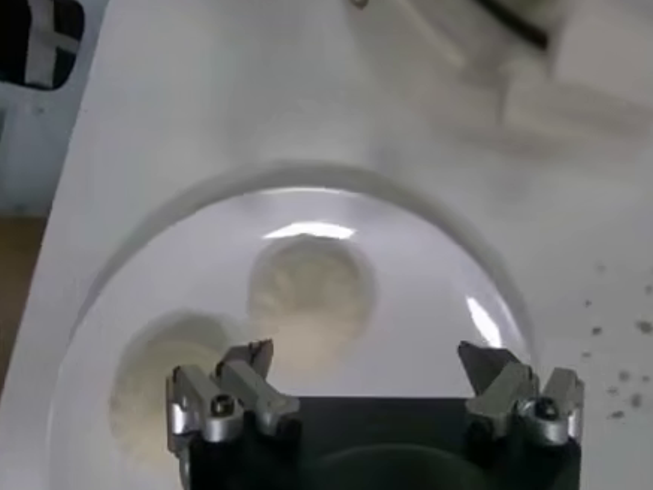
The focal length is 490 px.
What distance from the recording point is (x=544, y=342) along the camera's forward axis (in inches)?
14.19

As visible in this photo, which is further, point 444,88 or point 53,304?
point 444,88

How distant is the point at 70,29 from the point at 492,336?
2.789 ft

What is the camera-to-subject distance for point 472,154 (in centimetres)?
37.0

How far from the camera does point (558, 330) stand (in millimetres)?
363

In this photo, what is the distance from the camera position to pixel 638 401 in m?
0.363

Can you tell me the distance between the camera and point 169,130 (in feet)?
1.148

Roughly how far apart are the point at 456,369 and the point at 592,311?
0.118 m

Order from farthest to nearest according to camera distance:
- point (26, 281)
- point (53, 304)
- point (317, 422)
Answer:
point (26, 281) → point (53, 304) → point (317, 422)

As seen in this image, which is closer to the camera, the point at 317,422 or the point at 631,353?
the point at 317,422

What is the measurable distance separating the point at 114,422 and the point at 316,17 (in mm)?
318

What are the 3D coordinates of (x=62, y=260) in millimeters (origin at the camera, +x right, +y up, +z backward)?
(-178, -10, -335)

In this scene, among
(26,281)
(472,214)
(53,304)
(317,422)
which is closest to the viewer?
(317,422)

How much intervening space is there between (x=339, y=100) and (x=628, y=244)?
0.827 ft

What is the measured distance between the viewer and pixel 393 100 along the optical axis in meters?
0.368

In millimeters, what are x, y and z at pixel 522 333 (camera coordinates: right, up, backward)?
(146, -66, -359)

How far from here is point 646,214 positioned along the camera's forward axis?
37.8cm

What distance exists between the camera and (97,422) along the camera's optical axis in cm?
31.5

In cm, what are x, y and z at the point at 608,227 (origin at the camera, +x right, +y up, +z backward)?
(22.2, 1.3, -37.4)

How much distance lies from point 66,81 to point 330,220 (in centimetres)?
71.1

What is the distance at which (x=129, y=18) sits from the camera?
13.94 inches

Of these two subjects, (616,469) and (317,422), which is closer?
(317,422)

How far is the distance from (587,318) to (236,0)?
358 mm
